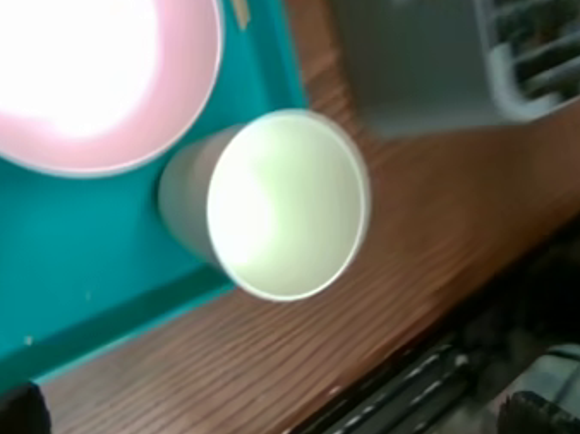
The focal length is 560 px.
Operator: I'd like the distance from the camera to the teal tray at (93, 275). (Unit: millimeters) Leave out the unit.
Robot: 273
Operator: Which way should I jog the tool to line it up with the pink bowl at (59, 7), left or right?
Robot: left
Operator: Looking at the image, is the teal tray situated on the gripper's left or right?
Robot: left
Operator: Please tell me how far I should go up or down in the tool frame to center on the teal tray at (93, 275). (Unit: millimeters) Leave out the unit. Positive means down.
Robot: 74
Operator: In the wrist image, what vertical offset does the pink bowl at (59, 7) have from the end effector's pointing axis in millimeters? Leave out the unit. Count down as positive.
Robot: -47
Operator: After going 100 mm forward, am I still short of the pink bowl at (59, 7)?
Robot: Yes.
